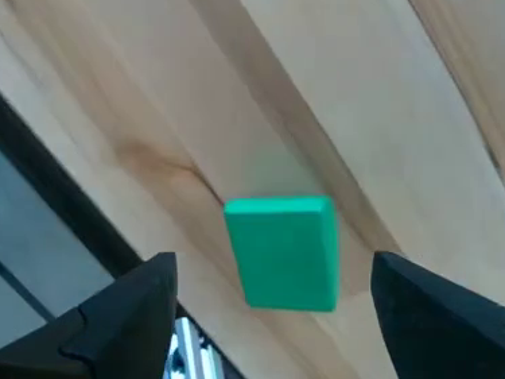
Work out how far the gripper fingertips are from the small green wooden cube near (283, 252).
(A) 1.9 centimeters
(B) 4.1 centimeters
B
